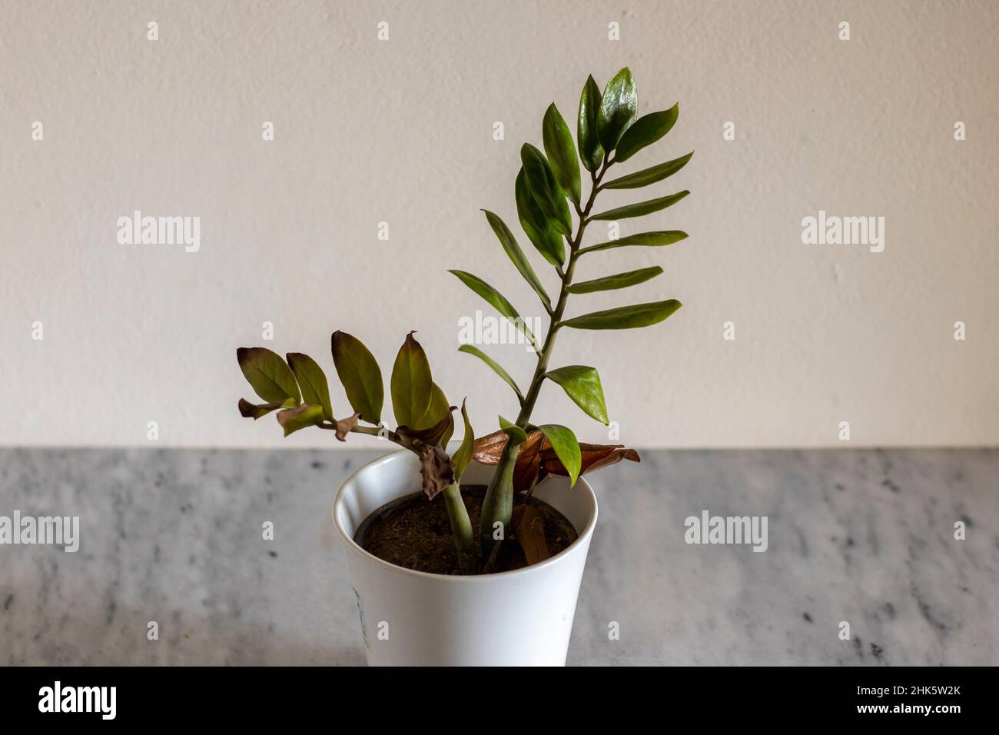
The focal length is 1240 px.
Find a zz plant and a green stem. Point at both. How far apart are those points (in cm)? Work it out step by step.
Zz plant: at (580, 384), depth ~ 60.1 cm
Green stem: at (509, 457), depth ~ 63.7 cm
Gap in the image plane ~ 5.1 cm
Depth gap = 63.7 - 60.1 = 3.6 cm
Total distance = sqrt(gap in the image plane**2 + depth gap**2) = sqrt(5.1**2 + 3.6**2) = 6.2 cm
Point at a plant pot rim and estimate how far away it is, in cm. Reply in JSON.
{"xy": [459, 577], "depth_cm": 61.3}
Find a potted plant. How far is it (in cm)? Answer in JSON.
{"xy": [509, 472], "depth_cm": 64.3}
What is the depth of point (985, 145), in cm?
91.4
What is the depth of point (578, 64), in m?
0.885
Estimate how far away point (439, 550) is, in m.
0.677
